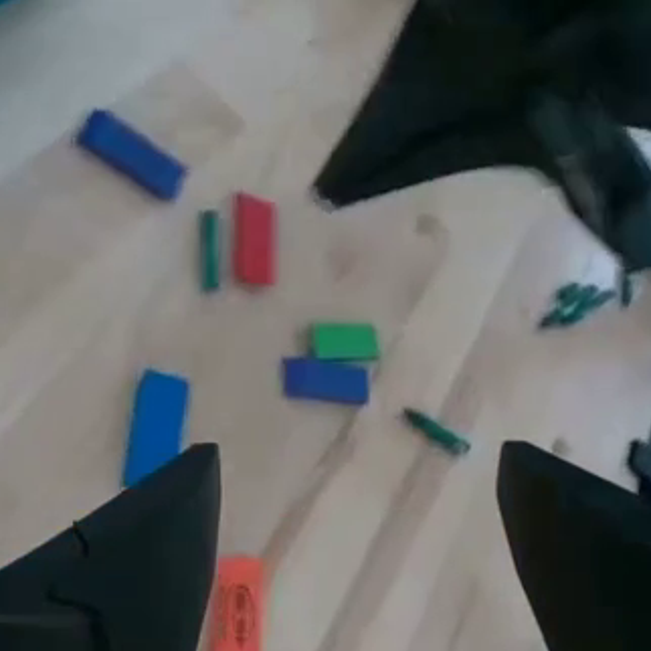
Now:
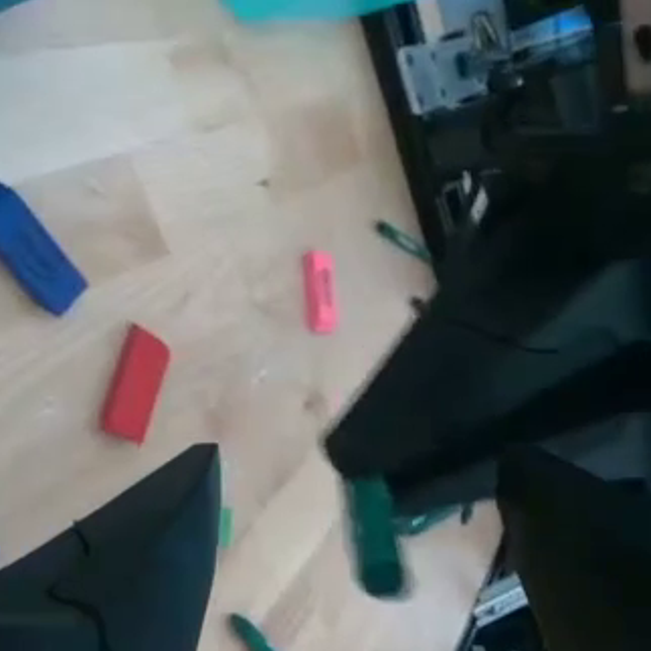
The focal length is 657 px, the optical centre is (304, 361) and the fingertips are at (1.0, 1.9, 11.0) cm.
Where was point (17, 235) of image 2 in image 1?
[126, 148]
